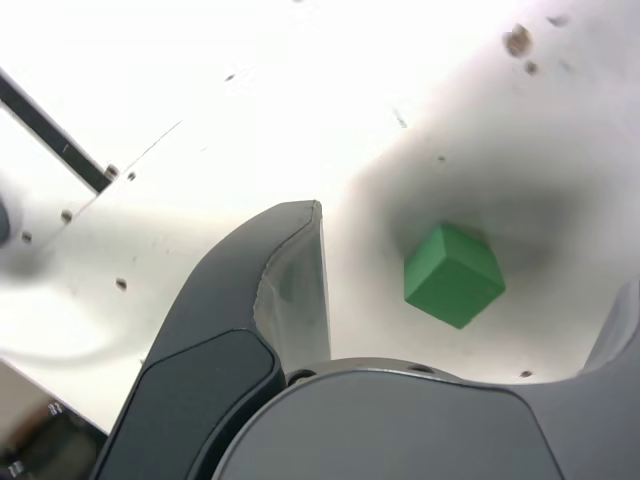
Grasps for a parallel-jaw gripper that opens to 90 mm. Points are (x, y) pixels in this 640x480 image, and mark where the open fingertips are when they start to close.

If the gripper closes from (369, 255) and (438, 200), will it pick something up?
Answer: No

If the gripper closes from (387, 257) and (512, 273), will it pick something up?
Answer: Yes

